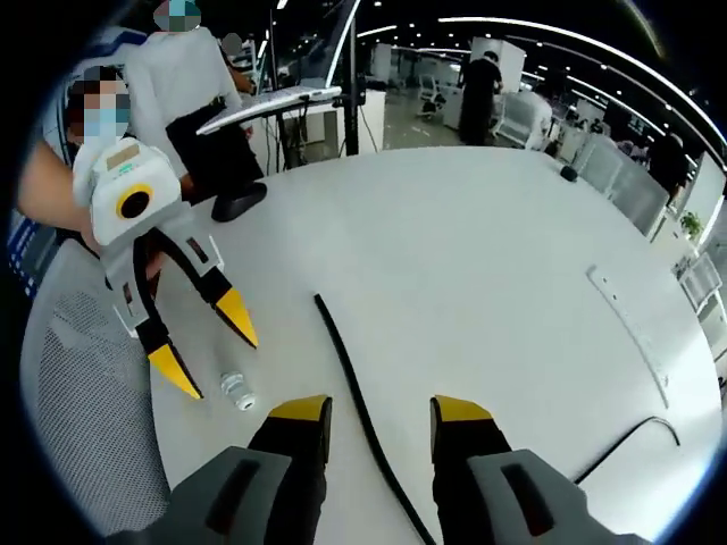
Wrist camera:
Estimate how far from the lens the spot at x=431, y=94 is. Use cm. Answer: It's 286.8 centimeters away.
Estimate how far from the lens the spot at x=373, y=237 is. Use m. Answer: It's 0.285 meters away.
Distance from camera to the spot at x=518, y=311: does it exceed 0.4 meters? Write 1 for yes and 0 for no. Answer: 0
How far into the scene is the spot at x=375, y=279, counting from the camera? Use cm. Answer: Looks like 24.3 centimeters.
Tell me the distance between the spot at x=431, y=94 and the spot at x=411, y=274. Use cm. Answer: Somewhere around 403.4 centimeters.
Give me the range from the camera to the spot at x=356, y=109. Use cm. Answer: The spot at x=356, y=109 sits about 45.5 centimeters away.
